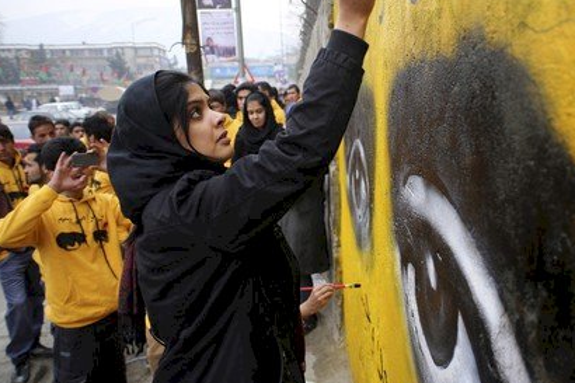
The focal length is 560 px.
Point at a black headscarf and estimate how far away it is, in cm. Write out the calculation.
Location: (142, 181)
Edges: (133, 350), (153, 75)
Span in the image = √((153 - 133)² + (350 - 75)²) = 276 px
Actual span ≈ 69.4 cm
Depth = focal length · actual span / span in the image = 560 · 69.4 / 276 = 140.8 cm
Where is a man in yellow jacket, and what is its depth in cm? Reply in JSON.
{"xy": [10, 263], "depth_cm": 341.7}
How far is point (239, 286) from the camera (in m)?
1.39
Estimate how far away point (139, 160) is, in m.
1.40
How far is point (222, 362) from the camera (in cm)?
141.7
